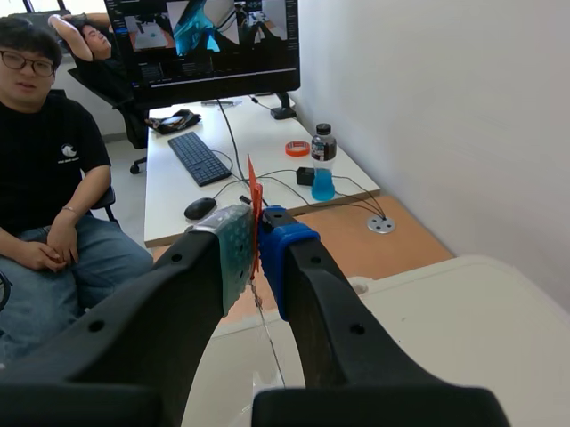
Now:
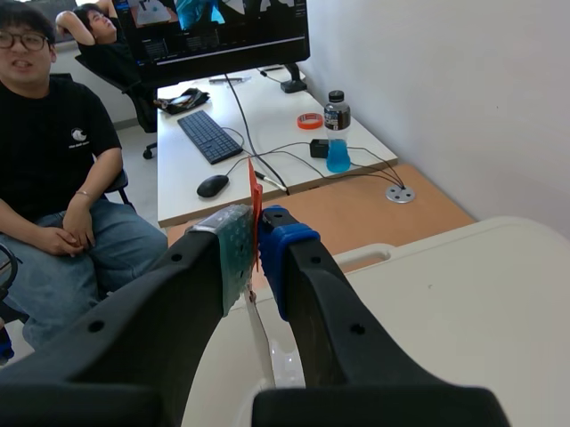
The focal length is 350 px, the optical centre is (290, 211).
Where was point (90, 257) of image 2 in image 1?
[72, 273]
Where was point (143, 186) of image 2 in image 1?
[129, 201]
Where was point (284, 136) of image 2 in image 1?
[272, 162]
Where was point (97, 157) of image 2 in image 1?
[86, 173]
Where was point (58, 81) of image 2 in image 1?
[52, 97]
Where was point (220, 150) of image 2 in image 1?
[209, 173]
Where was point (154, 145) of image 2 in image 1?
[142, 160]
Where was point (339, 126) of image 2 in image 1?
[325, 157]
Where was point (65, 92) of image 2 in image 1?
[58, 109]
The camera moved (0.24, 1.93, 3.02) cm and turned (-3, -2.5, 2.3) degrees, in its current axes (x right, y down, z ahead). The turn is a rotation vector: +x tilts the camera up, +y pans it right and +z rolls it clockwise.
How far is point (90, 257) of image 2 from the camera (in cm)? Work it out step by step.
Same point in image 1: (72, 273)
Lens distortion: small
Without the rotation = (72, 273) rotated by (3, 2.5, -2.3) degrees = (97, 261)
Disparity in x = 97 - 90 = 7 px, too small to triangulate
Depth ~ 112.4 cm
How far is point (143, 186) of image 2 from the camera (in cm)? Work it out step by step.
Same point in image 1: (129, 201)
Lens distortion: small
Without the rotation = (129, 201) rotated by (3, 2.5, -2.3) degrees = (146, 189)
Disparity in x = 146 - 143 = 3 px, too small to triangulate
Depth ~ 230.5 cm
